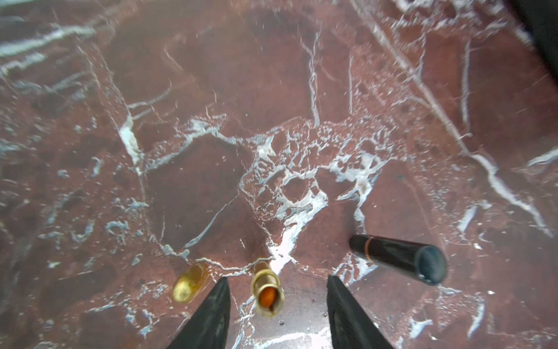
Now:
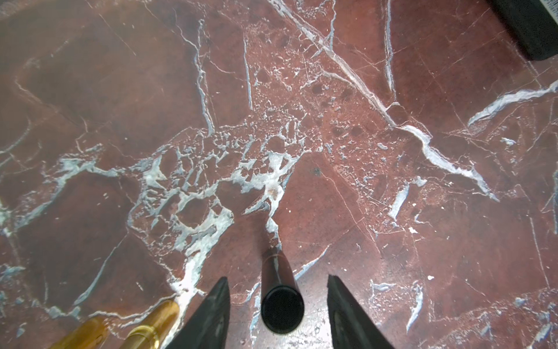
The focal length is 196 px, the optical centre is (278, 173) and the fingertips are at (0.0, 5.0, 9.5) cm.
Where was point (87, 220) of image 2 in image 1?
[206, 176]
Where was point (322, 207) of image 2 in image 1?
[402, 209]
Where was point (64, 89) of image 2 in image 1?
[202, 64]
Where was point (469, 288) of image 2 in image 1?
[524, 310]
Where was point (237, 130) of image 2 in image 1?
[337, 128]
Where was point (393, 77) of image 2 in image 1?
[467, 112]
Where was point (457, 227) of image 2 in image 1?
[516, 253]
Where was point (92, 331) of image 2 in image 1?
[200, 274]
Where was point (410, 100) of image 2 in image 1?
[481, 134]
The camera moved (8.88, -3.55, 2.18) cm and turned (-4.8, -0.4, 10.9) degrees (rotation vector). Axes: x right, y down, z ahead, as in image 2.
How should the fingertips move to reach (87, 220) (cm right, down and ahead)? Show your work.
Match in image 1: (206, 176)
Lens distortion: small
Without the rotation = (206, 176) rotated by (4.8, 0.4, -10.9) degrees = (208, 173)
Parallax in x = 208 − 87 = 121 px
Pixels from centre = 208 − 278 = -70 px
Depth = (focal length × move right − pixels from centre × move ahead) ÷ parallax = (196 × 8.88 − (-70) × 2.18) ÷ 121 = (1740.48 − (-152.6)) ÷ 121 = 1893.08 ÷ 121 = 15.6 cm
Right of the camera ≈ -15.3 cm
Down from the camera ≈ 3.5 cm
Offset = (right, down, depth) − fingertips = (-15.3, 3.5, 15.6) − (0.0, 5.0, 9.5) = (-15.3, -1.5, 6.1) cm
Between the fingers? no
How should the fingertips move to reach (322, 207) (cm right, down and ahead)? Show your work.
Match in image 1: (402, 209)
Lens distortion: small
Without the rotation = (402, 209) rotated by (4.8, 0.4, -10.9) degrees = (406, 168)
Parallax in x = 406 − 322 = 84 px
Pixels from centre = 406 − 278 = 128 px
Depth = (focal length × move right − pixels from centre × move ahead) ÷ parallax = (196 × 8.88 − 128 × 2.18) ÷ 84 = (1740.48 − 279.04) ÷ 84 = 1461.44 ÷ 84 = 17.4 cm
Right of the camera ≈ 3.9 cm
Down from the camera ≈ 2.8 cm
Offset = (right, down, depth) − fingertips = (3.9, 2.8, 17.4) − (0.0, 5.0, 9.5) = (3.9, -2.2, 7.9) cm
Between the fingers? no
